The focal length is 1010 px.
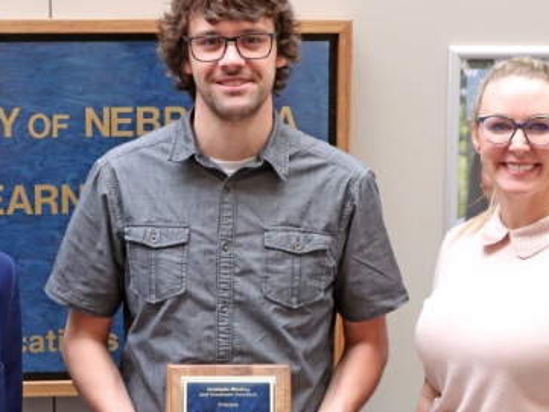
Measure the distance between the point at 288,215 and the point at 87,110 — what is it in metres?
1.00

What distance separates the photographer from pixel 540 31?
9.99 feet

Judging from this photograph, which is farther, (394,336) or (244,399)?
(394,336)

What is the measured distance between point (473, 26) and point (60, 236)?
1358mm

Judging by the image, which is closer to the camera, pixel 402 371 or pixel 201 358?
pixel 201 358

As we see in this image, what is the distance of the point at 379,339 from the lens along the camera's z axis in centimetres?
230

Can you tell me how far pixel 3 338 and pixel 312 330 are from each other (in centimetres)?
65

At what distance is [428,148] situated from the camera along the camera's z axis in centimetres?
303

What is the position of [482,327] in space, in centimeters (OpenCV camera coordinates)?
(40, 24, 198)

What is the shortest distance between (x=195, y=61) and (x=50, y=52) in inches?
37.3

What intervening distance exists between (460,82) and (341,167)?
940mm

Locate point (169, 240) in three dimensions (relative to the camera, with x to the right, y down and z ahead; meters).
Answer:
(-0.22, 0.07, 2.11)

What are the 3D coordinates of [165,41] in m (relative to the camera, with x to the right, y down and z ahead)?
(-0.24, -0.36, 2.23)

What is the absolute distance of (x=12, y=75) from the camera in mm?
2883

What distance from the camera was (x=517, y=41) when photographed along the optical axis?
304 centimetres

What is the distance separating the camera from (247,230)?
6.98ft

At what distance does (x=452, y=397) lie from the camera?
205 cm

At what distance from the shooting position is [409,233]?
306cm

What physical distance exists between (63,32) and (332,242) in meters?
1.16

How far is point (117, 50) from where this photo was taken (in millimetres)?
2907

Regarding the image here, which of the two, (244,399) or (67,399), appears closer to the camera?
(244,399)
